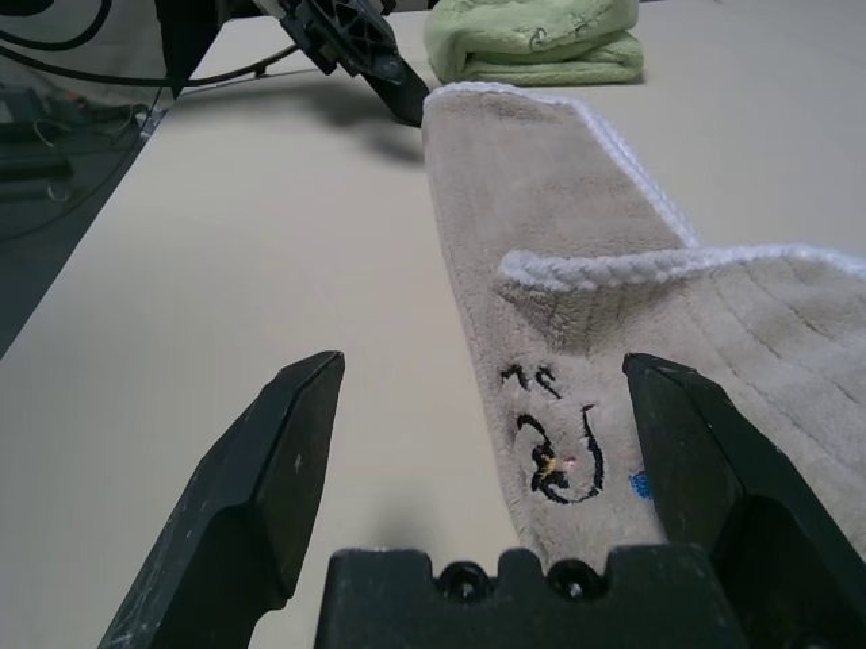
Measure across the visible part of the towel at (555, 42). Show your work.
True size ≈ 17.9 cm
Opposite edges: (425, 42), (639, 42)
Size in the image = 639 - 425 = 214 px
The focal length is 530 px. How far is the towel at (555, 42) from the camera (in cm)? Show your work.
Depth = focal length · true size / size in the image = 530 · 17.9 / 214 = 44.3 cm
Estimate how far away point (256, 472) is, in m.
0.08
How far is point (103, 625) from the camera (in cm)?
13.0
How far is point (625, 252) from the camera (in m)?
0.24
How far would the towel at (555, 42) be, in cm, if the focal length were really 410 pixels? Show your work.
Depth = focal length · true size / size in the image = 410 · 17.9 / 214 = 34.3 cm
